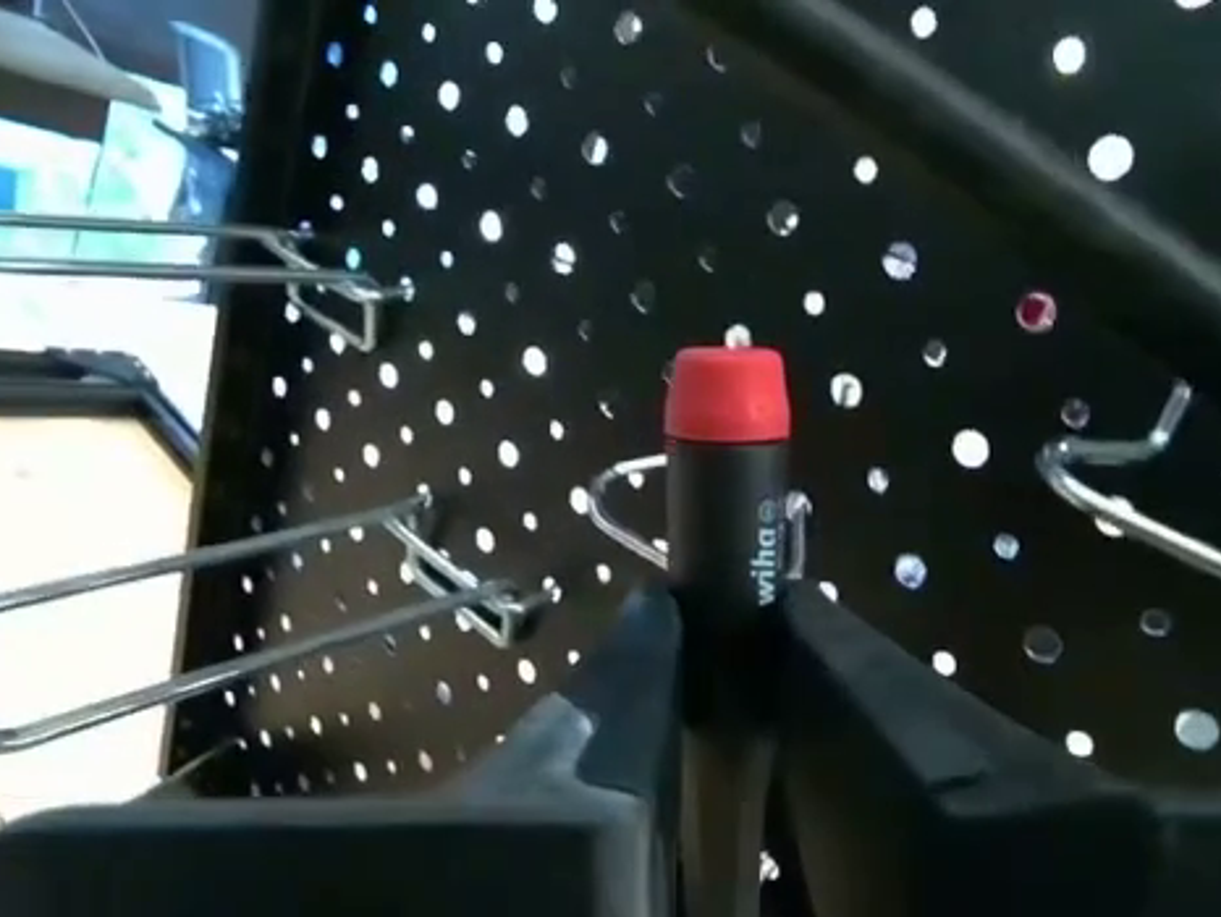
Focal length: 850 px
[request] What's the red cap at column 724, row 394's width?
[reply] The red cap at column 724, row 394 measures 14 millimeters across.
